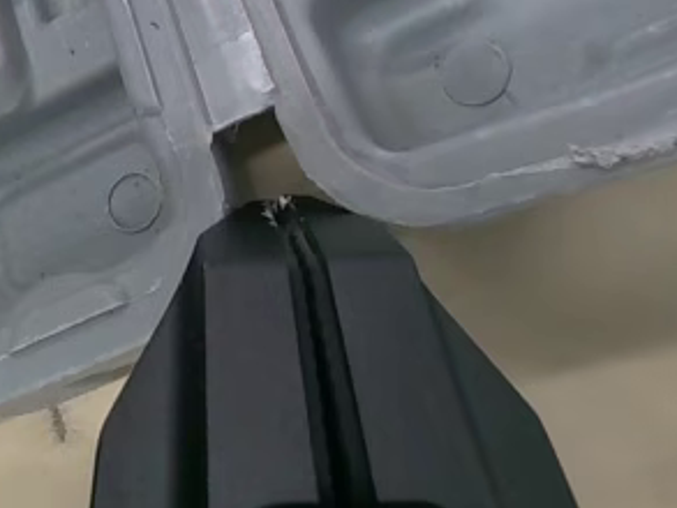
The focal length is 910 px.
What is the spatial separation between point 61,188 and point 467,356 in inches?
2.63

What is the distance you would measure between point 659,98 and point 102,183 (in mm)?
67

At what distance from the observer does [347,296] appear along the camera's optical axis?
0.245 ft

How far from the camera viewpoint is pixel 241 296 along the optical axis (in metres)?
0.074

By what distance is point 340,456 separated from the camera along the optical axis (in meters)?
0.064

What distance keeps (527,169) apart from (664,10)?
2.9 centimetres

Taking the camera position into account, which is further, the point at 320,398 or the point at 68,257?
the point at 68,257

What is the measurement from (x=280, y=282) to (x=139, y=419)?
0.055ft

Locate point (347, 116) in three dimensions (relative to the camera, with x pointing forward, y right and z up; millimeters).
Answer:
(96, 1, 15)

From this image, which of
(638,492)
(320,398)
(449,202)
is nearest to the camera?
(320,398)

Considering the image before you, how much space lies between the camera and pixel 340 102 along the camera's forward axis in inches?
3.79

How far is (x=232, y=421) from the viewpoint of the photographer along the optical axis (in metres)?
0.064

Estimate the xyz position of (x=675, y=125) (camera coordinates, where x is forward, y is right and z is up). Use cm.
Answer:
(8.5, 2.9, 1.2)

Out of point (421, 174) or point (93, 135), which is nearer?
point (421, 174)

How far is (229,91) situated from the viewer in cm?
9.7

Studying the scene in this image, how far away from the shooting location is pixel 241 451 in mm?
63

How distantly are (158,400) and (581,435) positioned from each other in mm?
59

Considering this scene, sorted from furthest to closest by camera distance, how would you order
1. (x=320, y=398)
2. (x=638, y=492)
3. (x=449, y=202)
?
(x=638, y=492) → (x=449, y=202) → (x=320, y=398)

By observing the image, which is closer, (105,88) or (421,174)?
(421,174)

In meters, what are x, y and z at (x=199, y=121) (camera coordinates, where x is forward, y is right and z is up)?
(0.097, -0.015, 0.014)

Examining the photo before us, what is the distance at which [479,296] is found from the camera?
0.112 m

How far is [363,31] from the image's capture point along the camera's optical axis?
0.107 meters
